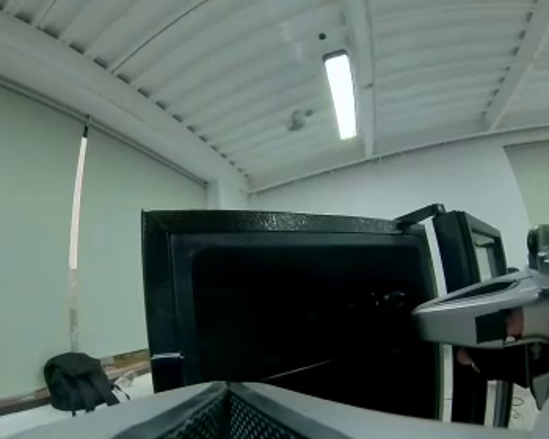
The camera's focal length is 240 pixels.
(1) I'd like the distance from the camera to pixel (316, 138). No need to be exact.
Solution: Estimated at 331 centimetres.
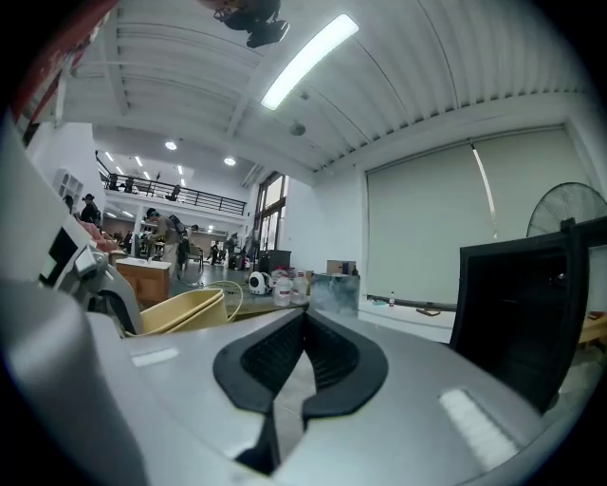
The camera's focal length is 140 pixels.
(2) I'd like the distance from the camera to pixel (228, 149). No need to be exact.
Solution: Estimated at 205 centimetres.
